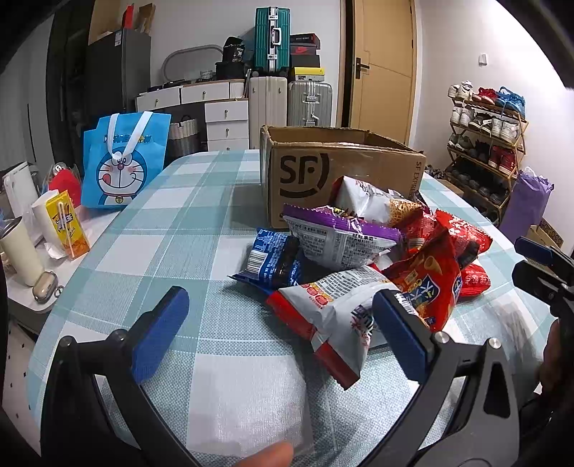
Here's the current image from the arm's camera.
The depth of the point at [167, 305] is 8 centimetres.
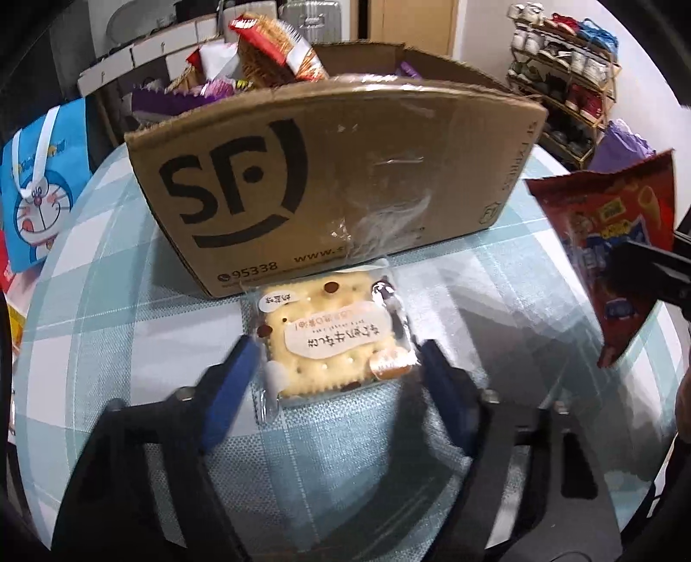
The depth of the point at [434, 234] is 18 centimetres.
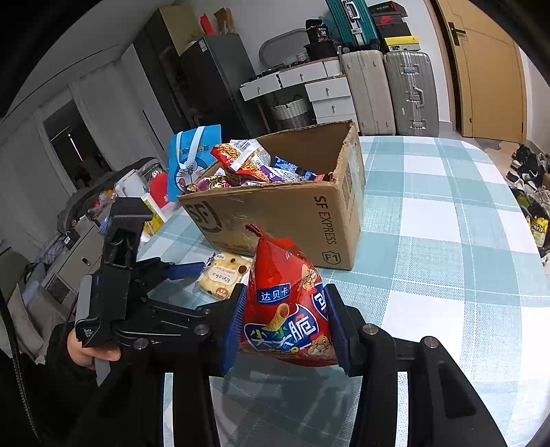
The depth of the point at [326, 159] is 31 centimetres.
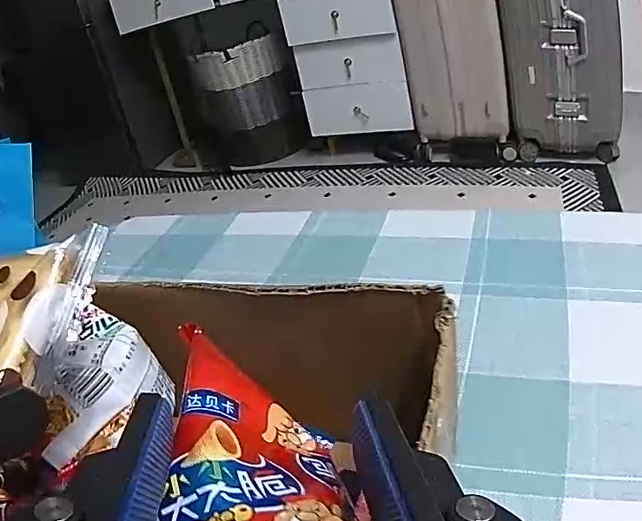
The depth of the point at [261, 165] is 210 centimetres.
